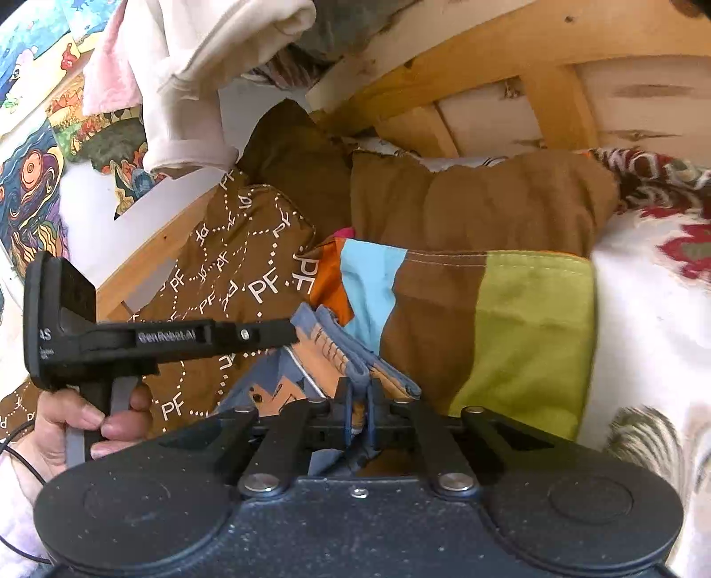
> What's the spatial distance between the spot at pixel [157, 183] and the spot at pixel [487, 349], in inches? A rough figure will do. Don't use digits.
twenty-seven inches
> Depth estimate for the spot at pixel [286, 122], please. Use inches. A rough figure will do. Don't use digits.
sixteen inches
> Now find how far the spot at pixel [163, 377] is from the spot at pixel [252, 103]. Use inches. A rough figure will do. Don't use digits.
twenty-two inches
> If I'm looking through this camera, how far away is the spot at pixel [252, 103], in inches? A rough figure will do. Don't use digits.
twenty-three inches
